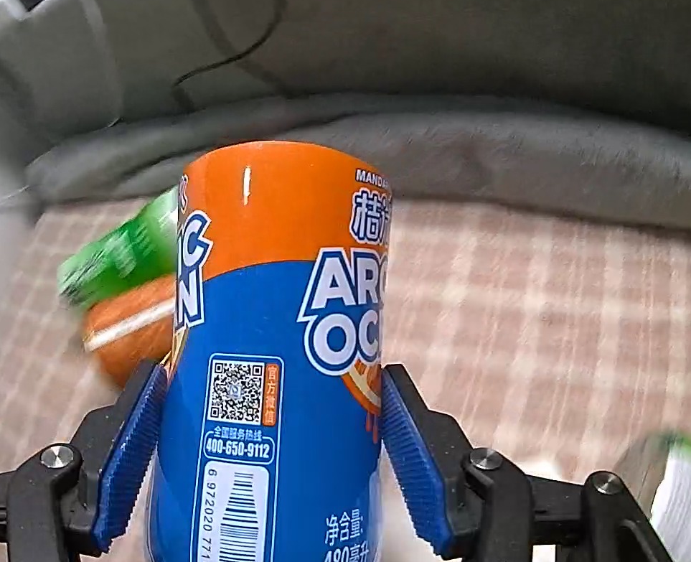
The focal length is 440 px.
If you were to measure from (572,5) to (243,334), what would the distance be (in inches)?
8.66

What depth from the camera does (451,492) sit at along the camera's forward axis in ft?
0.242

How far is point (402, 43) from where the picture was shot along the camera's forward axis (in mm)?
228

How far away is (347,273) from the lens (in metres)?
0.096

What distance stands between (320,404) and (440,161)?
0.200 m

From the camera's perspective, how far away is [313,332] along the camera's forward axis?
0.090 meters

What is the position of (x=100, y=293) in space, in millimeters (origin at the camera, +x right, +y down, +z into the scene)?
(-164, 10, 266)

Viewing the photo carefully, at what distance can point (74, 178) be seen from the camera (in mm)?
369

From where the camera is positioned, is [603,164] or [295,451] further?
[603,164]

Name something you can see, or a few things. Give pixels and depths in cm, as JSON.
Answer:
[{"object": "checked cloth", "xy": [585, 350], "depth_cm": 21.0}]

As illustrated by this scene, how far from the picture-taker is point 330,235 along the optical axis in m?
0.095

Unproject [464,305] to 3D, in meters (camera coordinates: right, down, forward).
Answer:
(0.068, 0.014, 0.244)

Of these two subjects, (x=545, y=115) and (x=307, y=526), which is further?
(x=545, y=115)

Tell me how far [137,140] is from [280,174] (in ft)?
1.007

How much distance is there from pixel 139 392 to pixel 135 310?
0.158 metres

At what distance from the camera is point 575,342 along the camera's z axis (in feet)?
0.703

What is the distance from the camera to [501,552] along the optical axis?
58 mm
